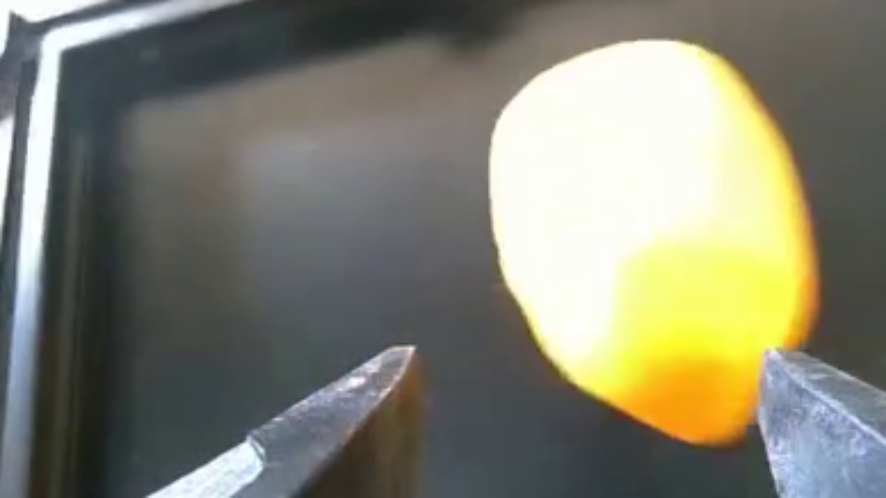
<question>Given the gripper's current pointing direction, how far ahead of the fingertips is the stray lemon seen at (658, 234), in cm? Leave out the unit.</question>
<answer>1.1</answer>
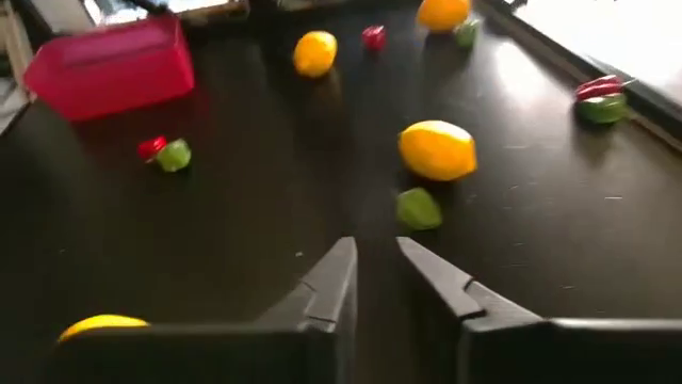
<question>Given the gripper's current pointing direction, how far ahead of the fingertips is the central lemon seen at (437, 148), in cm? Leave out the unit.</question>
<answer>19.6</answer>
